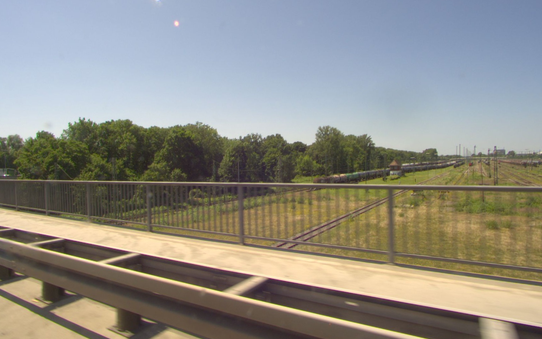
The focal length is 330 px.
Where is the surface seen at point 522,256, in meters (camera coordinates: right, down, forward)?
(24.69, 8.28, 33.89)

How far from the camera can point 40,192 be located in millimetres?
9500

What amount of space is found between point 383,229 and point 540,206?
39.9 m

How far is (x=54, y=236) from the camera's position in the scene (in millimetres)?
6466

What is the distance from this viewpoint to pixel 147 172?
254 feet

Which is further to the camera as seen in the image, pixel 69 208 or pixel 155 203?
pixel 69 208

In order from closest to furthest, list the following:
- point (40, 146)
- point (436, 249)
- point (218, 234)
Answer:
point (436, 249) < point (218, 234) < point (40, 146)

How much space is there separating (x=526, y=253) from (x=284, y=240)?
25.5 metres

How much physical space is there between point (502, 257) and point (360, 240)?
1386 centimetres

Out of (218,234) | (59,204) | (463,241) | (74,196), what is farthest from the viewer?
(218,234)

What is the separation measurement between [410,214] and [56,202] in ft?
197

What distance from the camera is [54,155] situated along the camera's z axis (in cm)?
7320

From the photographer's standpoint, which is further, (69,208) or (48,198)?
(48,198)

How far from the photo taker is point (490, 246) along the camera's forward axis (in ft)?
125

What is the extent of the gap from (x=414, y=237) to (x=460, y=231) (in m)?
7.75

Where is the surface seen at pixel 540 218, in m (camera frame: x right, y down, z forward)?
(41.38, 7.23, 53.22)

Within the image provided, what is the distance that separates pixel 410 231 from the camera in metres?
46.5

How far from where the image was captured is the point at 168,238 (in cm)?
4276

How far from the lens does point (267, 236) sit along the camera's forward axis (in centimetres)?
4424

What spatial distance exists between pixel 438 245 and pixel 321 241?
13.1m

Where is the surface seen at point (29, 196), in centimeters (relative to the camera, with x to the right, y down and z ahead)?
(-764, 81, 997)

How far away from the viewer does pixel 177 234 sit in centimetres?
4577

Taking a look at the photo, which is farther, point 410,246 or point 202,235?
point 202,235
